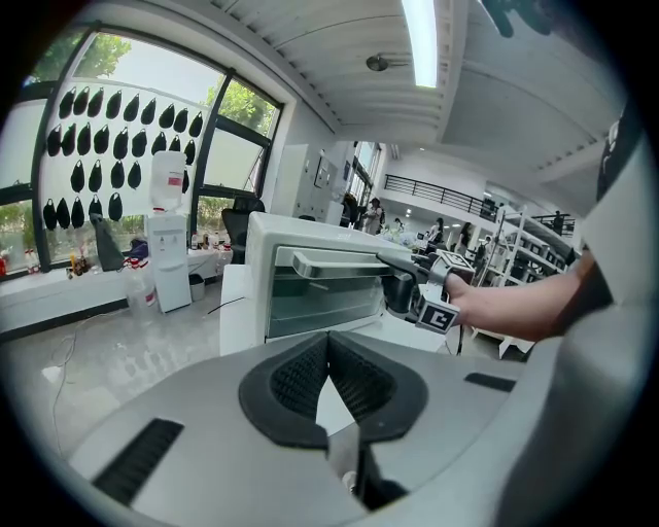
camera range to point (203, 176): 4 ft
camera range to point (197, 258): 4 ft
camera range to point (226, 172): 5 ft
camera range to point (349, 216): 13 ft
